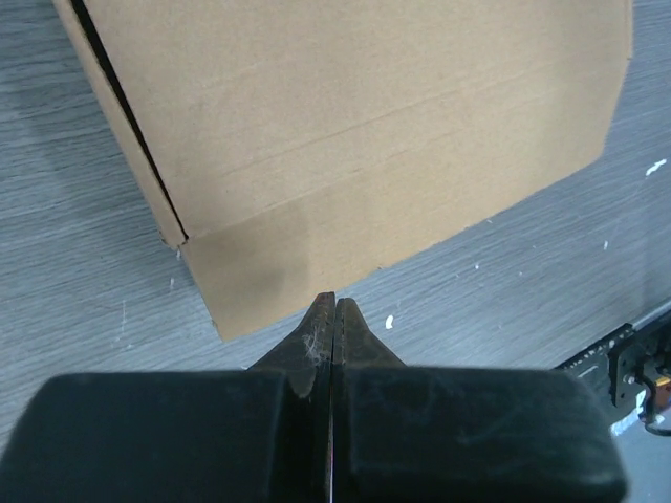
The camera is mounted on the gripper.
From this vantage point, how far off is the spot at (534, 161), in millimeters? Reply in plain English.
The camera is separated from the spot at (534, 161) by 224 millimeters.
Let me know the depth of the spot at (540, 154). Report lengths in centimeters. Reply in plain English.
From the lens, the spot at (540, 154) is about 22 centimeters away.
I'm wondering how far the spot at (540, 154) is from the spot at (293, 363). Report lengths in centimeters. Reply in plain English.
In the real scene, the spot at (293, 363) and the spot at (540, 154) are separated by 20 centimeters, point to point.
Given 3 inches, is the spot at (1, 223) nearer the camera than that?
nope
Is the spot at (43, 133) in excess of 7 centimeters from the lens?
yep
